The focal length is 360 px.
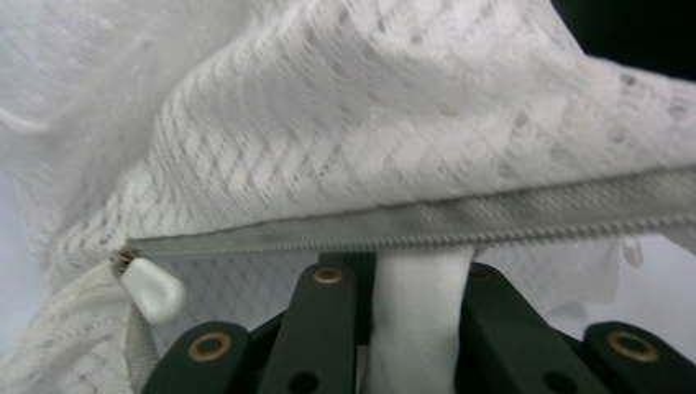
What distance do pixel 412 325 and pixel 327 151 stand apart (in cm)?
3.6

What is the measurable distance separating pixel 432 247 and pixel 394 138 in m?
0.021

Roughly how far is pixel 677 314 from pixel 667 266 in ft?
0.111

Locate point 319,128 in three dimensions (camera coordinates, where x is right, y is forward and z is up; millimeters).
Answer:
(-6, 71, 14)

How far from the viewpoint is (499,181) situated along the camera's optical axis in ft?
0.182

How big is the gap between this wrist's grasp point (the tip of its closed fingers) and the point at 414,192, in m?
0.054

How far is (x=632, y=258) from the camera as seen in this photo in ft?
0.778

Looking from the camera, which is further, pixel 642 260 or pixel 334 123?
pixel 642 260

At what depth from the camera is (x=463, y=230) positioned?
6.0 centimetres

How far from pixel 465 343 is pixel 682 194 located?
41 mm

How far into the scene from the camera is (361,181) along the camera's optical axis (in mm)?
63

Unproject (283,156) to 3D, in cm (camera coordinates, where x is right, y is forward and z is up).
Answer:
(-1.4, 7.4, 0.8)

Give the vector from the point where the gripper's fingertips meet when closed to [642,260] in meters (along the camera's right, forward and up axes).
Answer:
(0.191, 0.128, -0.036)

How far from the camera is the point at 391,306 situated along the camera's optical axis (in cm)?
6.8

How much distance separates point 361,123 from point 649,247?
0.283 meters

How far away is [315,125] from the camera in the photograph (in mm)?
71

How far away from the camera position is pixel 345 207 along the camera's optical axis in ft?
0.217

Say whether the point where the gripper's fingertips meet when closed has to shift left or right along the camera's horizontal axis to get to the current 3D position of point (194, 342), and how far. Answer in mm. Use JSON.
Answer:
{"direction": "left", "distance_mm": 35}

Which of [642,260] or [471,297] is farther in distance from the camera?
[642,260]

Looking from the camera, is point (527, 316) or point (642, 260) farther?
point (642, 260)

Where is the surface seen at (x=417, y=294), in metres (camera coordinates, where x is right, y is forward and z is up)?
(0.013, 0.066, -0.018)

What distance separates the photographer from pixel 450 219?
61 millimetres

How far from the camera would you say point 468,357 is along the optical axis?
0.217 ft

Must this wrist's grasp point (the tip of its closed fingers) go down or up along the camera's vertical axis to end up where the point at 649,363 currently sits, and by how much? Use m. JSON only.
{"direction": "down", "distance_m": 0.018}
